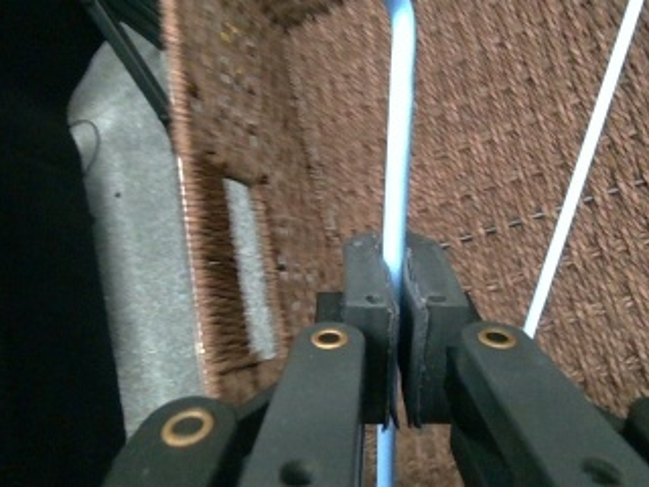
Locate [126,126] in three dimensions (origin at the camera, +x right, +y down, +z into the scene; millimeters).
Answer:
(-554, -328, 1257)

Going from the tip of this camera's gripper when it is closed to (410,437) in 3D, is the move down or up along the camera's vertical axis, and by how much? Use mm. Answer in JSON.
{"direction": "down", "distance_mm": 94}

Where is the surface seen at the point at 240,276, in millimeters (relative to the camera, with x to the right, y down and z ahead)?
(-34, 14, 180)

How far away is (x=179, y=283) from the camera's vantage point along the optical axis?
109.3cm

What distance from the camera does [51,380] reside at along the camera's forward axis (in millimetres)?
942

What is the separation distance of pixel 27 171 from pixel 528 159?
1.148 meters

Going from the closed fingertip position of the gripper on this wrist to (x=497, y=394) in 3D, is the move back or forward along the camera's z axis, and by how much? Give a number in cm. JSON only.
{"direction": "back", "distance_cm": 5.5}

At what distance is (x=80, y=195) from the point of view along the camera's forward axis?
1176 millimetres

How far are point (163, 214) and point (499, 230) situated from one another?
1054 mm

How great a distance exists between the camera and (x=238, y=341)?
166mm

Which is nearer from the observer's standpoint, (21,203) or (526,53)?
(526,53)

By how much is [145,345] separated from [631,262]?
1.104 metres

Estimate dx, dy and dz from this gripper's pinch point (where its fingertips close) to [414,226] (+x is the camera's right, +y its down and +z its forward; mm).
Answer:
(36, -17, 133)

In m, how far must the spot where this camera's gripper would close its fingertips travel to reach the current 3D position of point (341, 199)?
0.157

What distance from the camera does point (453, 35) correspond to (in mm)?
254

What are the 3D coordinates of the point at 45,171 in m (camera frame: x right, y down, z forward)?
(-0.677, -0.175, 1.094)

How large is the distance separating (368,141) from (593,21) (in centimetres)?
13.3

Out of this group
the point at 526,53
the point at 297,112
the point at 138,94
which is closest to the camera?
the point at 526,53

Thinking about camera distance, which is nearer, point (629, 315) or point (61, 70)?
point (629, 315)

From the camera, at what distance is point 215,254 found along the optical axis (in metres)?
0.167

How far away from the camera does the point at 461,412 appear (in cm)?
7.4

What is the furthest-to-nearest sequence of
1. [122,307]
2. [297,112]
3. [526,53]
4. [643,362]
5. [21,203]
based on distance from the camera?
[122,307] → [21,203] → [297,112] → [526,53] → [643,362]

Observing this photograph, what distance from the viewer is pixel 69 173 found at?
116.4cm

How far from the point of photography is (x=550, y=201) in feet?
0.713

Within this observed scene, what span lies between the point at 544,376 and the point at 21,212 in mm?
1173

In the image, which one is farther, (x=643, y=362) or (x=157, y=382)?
(x=157, y=382)

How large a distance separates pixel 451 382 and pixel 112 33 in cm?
123.4
